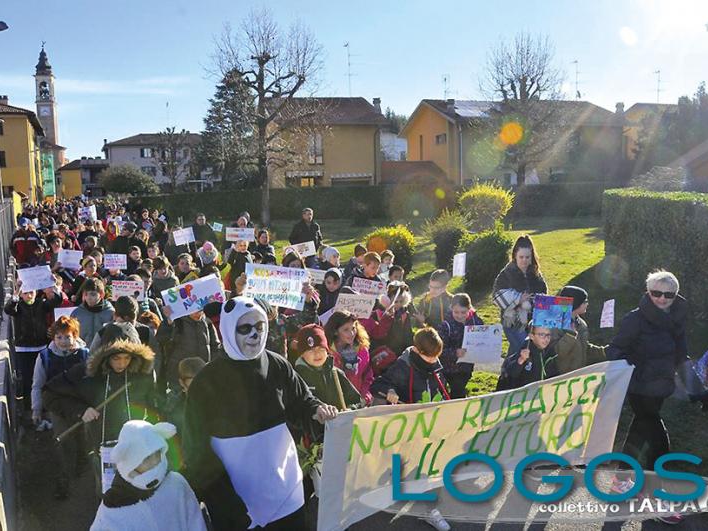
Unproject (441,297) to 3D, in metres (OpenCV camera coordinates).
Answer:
(0.99, 0.36, 8.04)

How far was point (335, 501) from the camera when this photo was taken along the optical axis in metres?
4.23

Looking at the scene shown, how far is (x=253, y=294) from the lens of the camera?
8095mm

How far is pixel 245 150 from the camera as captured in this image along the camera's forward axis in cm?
3578

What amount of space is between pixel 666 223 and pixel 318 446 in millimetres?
10172

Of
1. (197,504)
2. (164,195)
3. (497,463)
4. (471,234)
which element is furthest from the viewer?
(164,195)

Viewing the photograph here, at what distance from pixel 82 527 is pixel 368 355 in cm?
281

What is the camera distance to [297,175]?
52.1 meters

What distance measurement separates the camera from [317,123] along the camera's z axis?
38.0 m

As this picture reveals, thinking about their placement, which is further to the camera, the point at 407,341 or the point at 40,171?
the point at 40,171

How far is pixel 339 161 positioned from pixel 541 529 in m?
49.0

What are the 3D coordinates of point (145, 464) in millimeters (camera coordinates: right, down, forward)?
(-997, 952, 3391)

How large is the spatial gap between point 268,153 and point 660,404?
3291cm

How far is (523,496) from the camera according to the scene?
5.49m

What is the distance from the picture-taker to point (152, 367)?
550 cm

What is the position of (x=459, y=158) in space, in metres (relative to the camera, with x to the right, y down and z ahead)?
(7.08, -7.19, 47.73)

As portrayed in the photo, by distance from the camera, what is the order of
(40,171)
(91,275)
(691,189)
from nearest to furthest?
(91,275)
(691,189)
(40,171)

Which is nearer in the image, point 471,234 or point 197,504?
point 197,504

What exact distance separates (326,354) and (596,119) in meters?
49.8

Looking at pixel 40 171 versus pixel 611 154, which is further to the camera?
pixel 40 171

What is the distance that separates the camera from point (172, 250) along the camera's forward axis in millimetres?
15080

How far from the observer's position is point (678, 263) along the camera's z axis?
40.0ft

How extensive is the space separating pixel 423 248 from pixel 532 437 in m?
17.2
